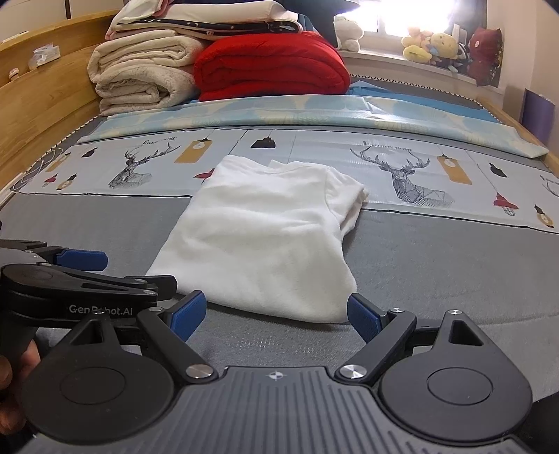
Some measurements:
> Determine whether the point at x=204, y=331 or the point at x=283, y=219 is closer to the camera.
the point at x=204, y=331
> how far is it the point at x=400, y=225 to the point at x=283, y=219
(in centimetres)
about 18.6 centimetres
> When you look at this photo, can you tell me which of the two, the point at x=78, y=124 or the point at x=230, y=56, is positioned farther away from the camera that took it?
the point at x=78, y=124
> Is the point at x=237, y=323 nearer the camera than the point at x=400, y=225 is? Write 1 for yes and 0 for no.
1
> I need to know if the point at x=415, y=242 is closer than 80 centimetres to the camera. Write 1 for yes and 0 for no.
1
